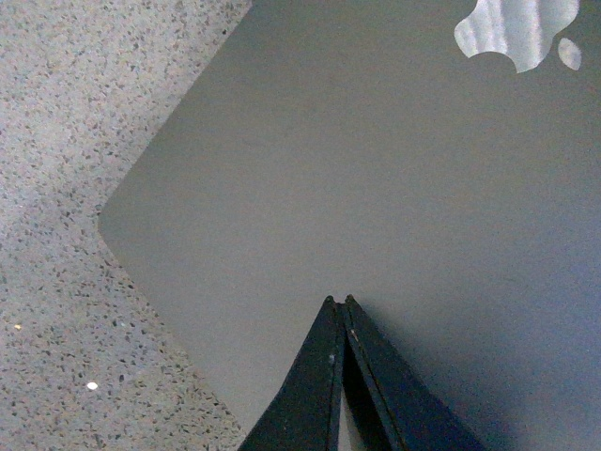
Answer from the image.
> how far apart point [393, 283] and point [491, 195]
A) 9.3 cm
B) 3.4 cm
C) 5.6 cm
B)
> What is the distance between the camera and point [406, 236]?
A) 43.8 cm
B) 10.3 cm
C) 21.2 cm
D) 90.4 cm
B)
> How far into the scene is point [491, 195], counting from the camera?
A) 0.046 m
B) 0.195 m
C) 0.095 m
C)
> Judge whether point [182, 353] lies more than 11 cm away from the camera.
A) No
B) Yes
B)
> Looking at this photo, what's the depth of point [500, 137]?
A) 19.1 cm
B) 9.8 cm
B)
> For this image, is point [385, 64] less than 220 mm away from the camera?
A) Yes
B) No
A)
